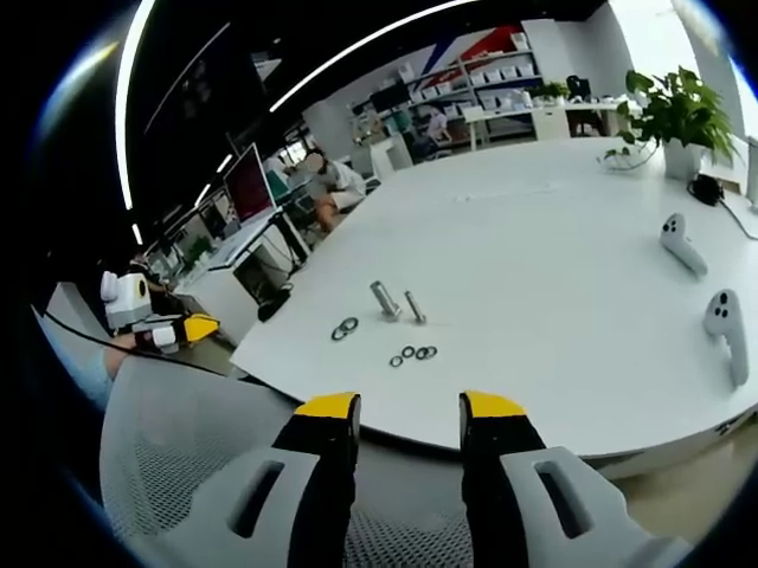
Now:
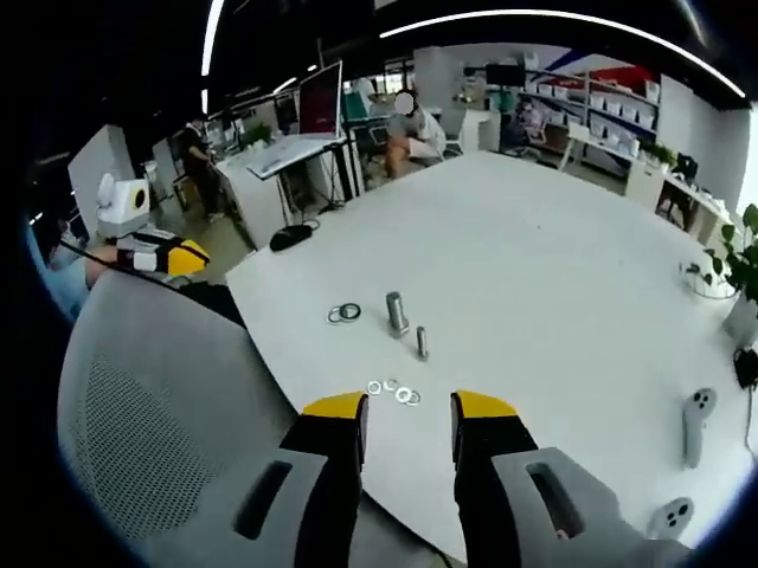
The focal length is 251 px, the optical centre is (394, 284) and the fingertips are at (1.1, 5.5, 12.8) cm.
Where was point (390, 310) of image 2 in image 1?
[379, 299]
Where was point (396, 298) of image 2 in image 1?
[378, 285]
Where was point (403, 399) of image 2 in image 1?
[421, 357]
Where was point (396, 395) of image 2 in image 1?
[415, 357]
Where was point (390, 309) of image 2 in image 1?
[378, 298]
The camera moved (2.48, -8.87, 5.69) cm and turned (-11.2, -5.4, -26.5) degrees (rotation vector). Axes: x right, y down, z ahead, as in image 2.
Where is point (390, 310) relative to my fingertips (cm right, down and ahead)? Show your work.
Match in image 1: (379, 299)
Lens distortion: small
Without the rotation = (379, 299) rotated by (11.2, 5.4, 26.5) degrees = (408, 248)
Shift in y = 248 - 310 = -62 px
Pixels from centre = 248 - 284 = -36 px
Depth = (focal length × move down - pixels from centre × move ahead) / shift = (251 × (-8.87) - (-36) × 5.69) / (-62) = (-2226.37 - (-204.84)) / (-62) = -2021.53 / (-62) = 32.6 cm
Right of the camera = (x - centre x) × depth / focal length = (390 - 394) × 32.6 / 251 = -0.5 cm
Down from the camera = (y - centre y) × depth / focal length = (310 - 284) × 32.6 / 251 = 3.4 cm
Offset = (right, down, depth) - fingertips = (-0.5, 3.4, 32.6) - (1.1, 5.5, 12.8) = (-1.6, -2.1, 19.8) cm
Would closing now pinch that exact spot? no
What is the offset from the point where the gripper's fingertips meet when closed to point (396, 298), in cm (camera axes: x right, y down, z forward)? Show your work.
Match in image 1: (378, 285)
Lens distortion: small
Without the rotation = (378, 285) rotated by (11.2, 5.4, 26.5) degrees = (413, 235)
Shift in y = 235 - 298 = -63 px
Pixels from centre = 235 - 284 = -49 px
Depth = (focal length × move down - pixels from centre × move ahead) / shift = (251 × (-8.87) - (-49) × 5.69) / (-63) = (-2226.37 - (-278.81)) / (-63) = -1947.56 / (-63) = 30.9 cm
Right of the camera = (x - centre x) × depth / focal length = (396 - 394) × 30.9 / 251 = 0.2 cm
Down from the camera = (y - centre y) × depth / focal length = (298 - 284) × 30.9 / 251 = 1.7 cm
Offset = (right, down, depth) - fingertips = (0.2, 1.7, 30.9) - (1.1, 5.5, 12.8) = (-0.9, -3.8, 18.1) cm
Would closing now pinch that exact spot? no
